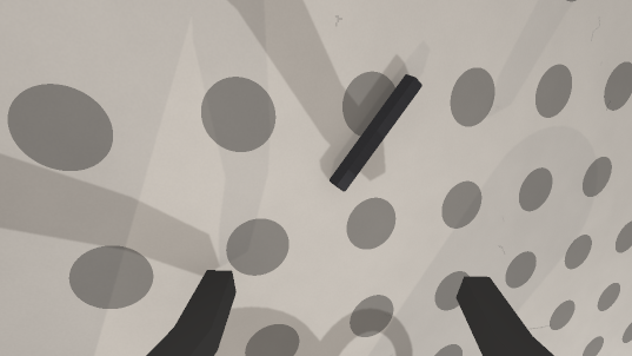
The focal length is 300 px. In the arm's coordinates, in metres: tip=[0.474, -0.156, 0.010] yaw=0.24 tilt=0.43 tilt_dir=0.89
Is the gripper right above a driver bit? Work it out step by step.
Driver bit: at (376, 132)
Where the gripper would land: (324, 255)
Error right in the image ≈ 0.018 m
Error up in the image ≈ 0.055 m
Image right, in the arm's axes = (cos(yaw), sin(yaw)) = (cos(0.24), sin(0.24)) = (0.971, 0.238)
Image up, in the arm's axes = (-sin(yaw), cos(yaw)) = (-0.238, 0.971)
Move = error right × image right + error up × image up = 0.018 × (0.971, 0.238) + 0.055 × (-0.238, 0.971) = (0.004, 0.058) m
New position = tip + move = (0.474, -0.156) + (0.004, 0.058) = (0.478, -0.098) m
Distance to move = √(0.004² + 0.058²) = 0.058 m
Lined up (within 0.02 m)? 0.058 ≥ 0.02, so no
